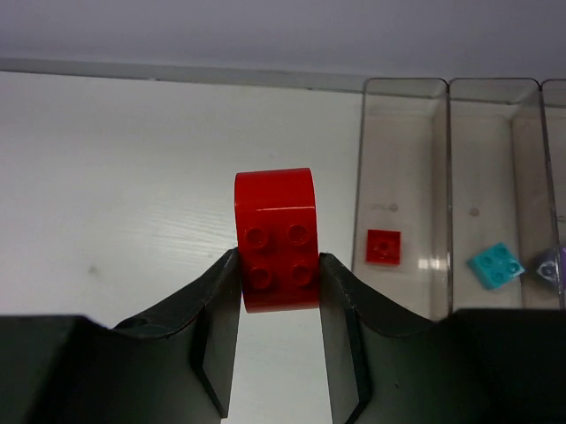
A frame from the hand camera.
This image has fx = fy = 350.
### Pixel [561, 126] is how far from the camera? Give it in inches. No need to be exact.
about 14 in

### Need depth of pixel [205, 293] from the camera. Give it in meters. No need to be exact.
about 0.10 m

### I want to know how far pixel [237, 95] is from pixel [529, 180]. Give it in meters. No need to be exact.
about 0.33 m

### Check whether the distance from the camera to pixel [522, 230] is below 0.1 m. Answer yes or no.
no

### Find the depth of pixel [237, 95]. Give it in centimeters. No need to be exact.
about 43 cm

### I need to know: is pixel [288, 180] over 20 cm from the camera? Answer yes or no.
no

